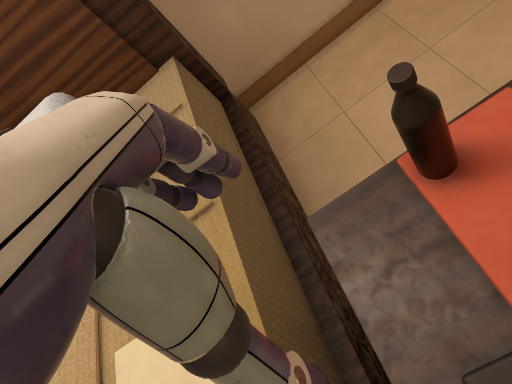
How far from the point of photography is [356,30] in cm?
174.0

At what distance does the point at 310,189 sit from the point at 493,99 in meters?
0.934

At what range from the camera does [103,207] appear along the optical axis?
79 mm

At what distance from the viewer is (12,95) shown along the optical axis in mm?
1336

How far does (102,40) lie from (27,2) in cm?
23.3

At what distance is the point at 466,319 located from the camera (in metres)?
0.499

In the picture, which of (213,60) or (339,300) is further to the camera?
(213,60)

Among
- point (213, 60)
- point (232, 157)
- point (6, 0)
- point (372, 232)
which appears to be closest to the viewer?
point (232, 157)

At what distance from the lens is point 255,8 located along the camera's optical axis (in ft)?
5.234

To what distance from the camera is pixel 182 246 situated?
0.280 feet

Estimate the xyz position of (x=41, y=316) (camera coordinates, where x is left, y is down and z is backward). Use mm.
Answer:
(34, 20, -58)

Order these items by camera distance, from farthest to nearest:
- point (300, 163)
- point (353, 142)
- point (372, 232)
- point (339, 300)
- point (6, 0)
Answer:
point (300, 163) → point (353, 142) → point (6, 0) → point (339, 300) → point (372, 232)

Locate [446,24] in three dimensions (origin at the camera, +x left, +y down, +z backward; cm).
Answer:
(-75.6, -66.5, -146.8)

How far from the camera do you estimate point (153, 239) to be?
0.081 m

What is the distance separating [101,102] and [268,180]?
3.865 feet

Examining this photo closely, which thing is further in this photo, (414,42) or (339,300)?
(414,42)

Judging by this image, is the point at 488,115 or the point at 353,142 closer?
the point at 488,115

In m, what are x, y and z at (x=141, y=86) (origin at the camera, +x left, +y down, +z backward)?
(0.452, -0.417, -1.461)

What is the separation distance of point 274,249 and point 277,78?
3.609 ft

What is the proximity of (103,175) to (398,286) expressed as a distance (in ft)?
1.849

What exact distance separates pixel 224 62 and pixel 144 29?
476 mm

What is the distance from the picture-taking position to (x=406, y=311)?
21.43 inches

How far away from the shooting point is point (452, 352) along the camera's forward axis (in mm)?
492
